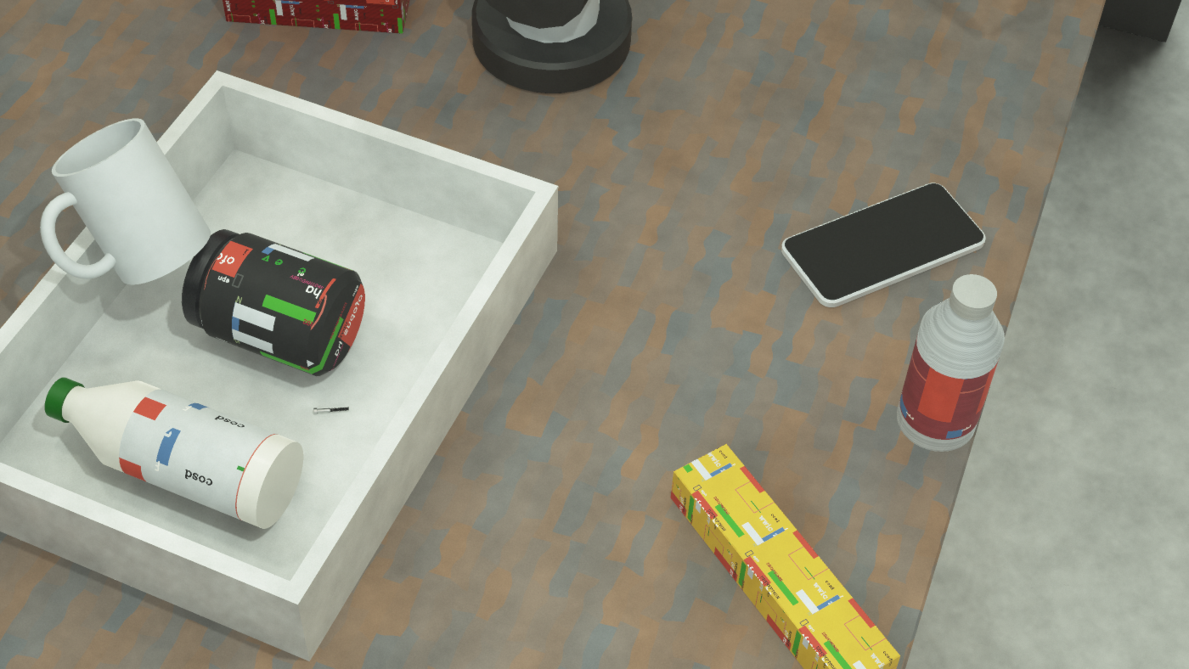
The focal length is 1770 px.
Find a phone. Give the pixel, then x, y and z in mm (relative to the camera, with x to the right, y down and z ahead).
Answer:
(882, 244), at (230, -71, 1414)

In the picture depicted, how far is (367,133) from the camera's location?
1.382m

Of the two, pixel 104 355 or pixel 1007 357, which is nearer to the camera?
pixel 104 355

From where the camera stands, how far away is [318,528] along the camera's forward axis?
1.241m

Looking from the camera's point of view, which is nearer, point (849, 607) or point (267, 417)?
point (849, 607)

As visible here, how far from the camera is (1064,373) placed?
2.210m

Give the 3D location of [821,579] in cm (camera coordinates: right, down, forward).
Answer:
(15.2, 16.4, 118.9)

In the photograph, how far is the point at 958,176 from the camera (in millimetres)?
1475

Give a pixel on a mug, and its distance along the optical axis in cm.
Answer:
(125, 205), 124.9 cm

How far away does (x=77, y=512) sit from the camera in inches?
45.65

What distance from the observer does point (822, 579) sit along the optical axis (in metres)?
1.189

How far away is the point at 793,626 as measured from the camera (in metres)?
1.170

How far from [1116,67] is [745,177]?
1.288m

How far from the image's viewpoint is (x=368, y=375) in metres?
1.326

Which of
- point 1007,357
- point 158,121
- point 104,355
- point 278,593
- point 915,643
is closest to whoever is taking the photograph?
point 278,593

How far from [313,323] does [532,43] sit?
37.4cm

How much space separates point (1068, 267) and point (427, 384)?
1319 millimetres

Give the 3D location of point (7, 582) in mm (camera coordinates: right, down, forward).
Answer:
(-401, 169, 1211)

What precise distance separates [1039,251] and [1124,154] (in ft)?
0.769
